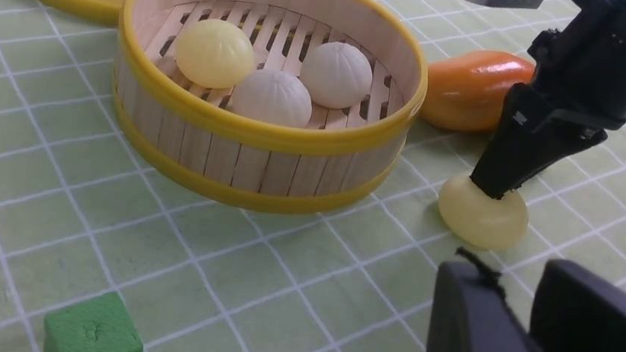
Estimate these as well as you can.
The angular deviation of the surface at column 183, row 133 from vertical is 2°.
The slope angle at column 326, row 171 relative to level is 89°.
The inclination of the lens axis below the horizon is 40°.
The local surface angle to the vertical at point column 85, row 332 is 89°.
